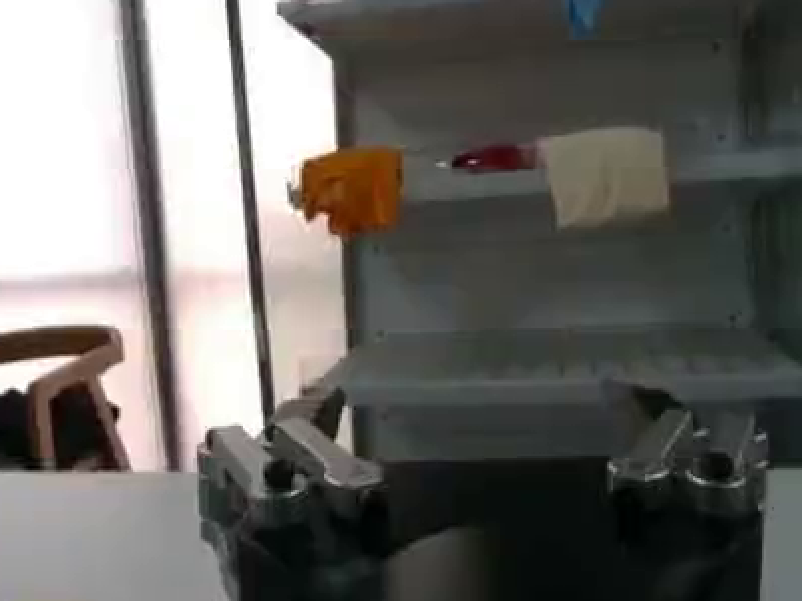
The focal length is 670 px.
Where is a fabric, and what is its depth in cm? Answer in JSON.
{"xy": [606, 163], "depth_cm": 109.7}
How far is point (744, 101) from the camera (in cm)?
140.0
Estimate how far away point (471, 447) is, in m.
1.52
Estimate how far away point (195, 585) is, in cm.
47.1
